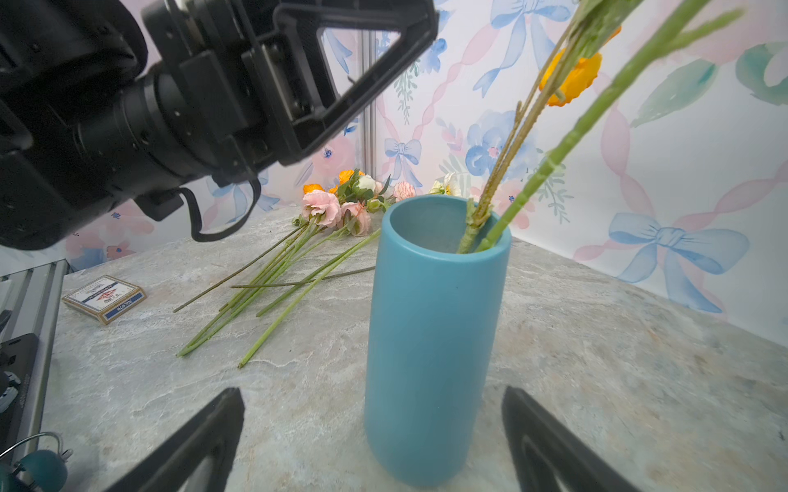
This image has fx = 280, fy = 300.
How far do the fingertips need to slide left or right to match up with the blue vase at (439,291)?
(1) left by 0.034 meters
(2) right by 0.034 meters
(2) right by 0.034 meters
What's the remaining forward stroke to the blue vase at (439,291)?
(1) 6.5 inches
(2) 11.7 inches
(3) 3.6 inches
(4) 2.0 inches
(4) 2.0 inches
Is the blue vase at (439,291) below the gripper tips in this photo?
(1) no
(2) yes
(1) no
